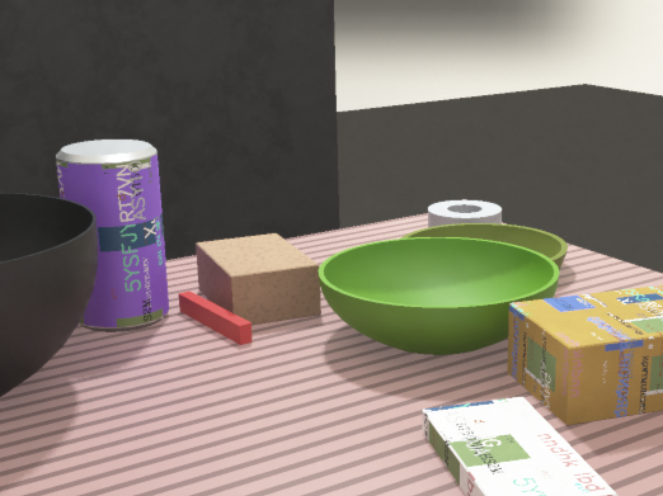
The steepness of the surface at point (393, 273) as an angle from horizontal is 53 degrees.
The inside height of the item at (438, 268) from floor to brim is 4 centimetres.
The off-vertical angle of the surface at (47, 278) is 4 degrees.
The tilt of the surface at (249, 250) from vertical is 90 degrees.
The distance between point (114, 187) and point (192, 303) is 10 centimetres.
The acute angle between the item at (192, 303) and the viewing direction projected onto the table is 34 degrees.
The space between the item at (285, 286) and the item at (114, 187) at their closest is 3 centimetres.
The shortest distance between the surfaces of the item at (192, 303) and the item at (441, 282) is 5 centimetres.
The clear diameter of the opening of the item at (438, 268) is 15 centimetres.
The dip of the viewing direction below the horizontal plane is 16 degrees.
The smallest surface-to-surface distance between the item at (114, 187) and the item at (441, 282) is 11 centimetres.
